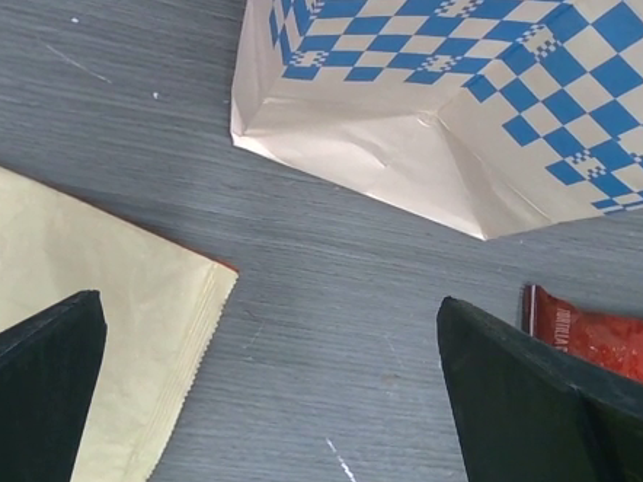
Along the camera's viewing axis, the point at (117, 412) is 0.260 meters out.
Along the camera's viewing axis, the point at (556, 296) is 0.336 meters out.
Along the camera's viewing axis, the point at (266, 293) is 0.294 meters out.
